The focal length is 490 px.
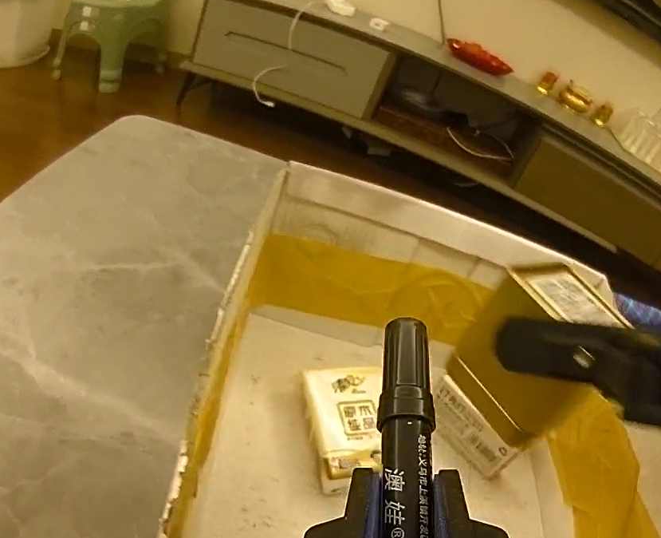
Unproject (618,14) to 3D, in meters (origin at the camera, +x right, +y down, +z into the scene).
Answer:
(0.869, -0.876, 1.244)

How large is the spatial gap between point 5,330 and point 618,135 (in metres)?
1.805

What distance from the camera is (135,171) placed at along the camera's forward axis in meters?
0.445

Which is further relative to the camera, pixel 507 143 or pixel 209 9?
pixel 507 143

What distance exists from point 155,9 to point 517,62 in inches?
50.91

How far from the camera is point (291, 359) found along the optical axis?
1.055ft

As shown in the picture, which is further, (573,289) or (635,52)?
(635,52)

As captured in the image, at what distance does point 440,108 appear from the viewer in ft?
5.090

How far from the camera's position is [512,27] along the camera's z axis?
146.2cm

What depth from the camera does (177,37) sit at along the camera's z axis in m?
1.747

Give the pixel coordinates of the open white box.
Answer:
(265, 243)

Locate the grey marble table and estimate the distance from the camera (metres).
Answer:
(33, 323), 0.285 metres

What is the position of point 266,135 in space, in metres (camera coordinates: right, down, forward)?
(-0.219, -0.449, 1.600)

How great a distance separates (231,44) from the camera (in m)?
1.404

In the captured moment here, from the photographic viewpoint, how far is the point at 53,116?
1.398 m

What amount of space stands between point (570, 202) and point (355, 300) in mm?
1299

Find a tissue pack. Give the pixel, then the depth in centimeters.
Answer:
(344,418), 26.6 centimeters

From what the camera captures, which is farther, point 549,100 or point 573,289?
point 549,100

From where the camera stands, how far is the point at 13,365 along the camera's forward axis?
0.257 metres

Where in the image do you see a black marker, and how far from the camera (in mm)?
(405,451), 114 mm

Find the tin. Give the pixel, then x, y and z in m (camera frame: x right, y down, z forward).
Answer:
[489,370], at (0.057, 0.036, 0.167)

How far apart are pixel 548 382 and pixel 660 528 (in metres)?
0.129
